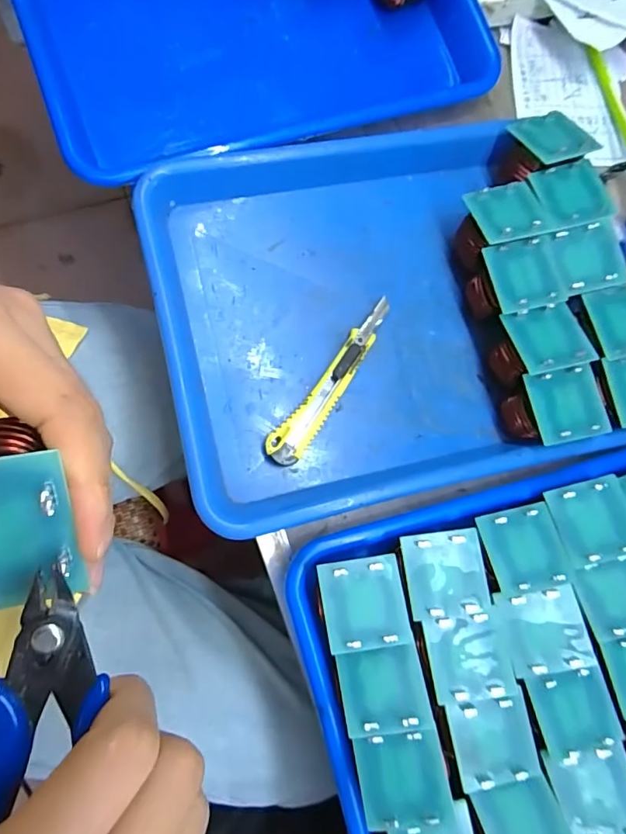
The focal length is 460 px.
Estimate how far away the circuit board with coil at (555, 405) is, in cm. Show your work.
Opposite edges: (499, 418), (605, 400)
Actual size across the line of sight ~ 7.2 cm
Size in pixels = sqrt((605 - 499)**2 + (418 - 400)**2) = 108 px
Distance = focal length * actual size / size in pixels = 460 * 7.2 / 108 = 30.7 cm
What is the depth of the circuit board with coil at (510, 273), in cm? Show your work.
Opposite edges: (465, 290), (559, 272)
Actual size across the line of sight ~ 6.7 cm
Size in pixels = sqrt((559 - 465)**2 + (290 - 272)**2) = 96 px
Distance = focal length * actual size / size in pixels = 460 * 6.7 / 96 = 32.1 cm
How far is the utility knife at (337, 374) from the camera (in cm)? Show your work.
Opposite edges: (388, 305), (268, 458)
Actual size across the line of sight ~ 13.4 cm
Size in pixels = sqrt((388 - 268)**2 + (458 - 305)**2) = 194 px
Distance = focal length * actual size / size in pixels = 460 * 13.4 / 194 = 31.8 cm
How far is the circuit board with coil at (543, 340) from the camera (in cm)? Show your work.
Opposite edges: (487, 361), (584, 332)
Actual size across the line of sight ~ 6.9 cm
Size in pixels = sqrt((584 - 487)**2 + (361 - 332)**2) = 101 px
Distance = focal length * actual size / size in pixels = 460 * 6.9 / 101 = 31.4 cm
